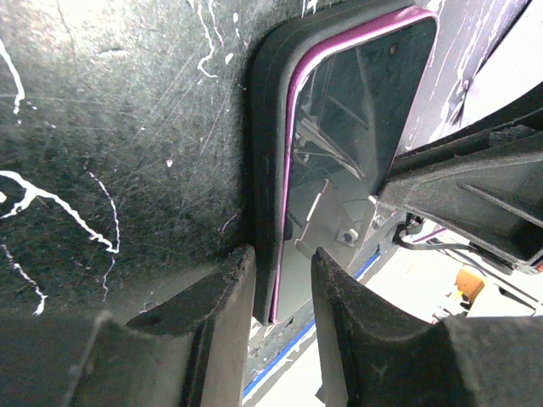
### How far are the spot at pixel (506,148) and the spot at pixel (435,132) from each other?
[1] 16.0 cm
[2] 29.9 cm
[1] 16.0 cm

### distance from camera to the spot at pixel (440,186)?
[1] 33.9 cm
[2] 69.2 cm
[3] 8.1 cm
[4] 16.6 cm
[4] 16.6 cm

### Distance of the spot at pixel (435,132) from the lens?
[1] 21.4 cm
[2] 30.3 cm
[2] 30.3 cm

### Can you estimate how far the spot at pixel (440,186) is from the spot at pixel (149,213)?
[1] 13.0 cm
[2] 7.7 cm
[1] 13.0 cm

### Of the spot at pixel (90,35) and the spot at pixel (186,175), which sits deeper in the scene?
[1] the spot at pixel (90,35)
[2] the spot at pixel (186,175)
[2] the spot at pixel (186,175)

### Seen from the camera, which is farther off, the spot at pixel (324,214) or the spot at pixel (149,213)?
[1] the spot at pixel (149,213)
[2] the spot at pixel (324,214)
[2] the spot at pixel (324,214)

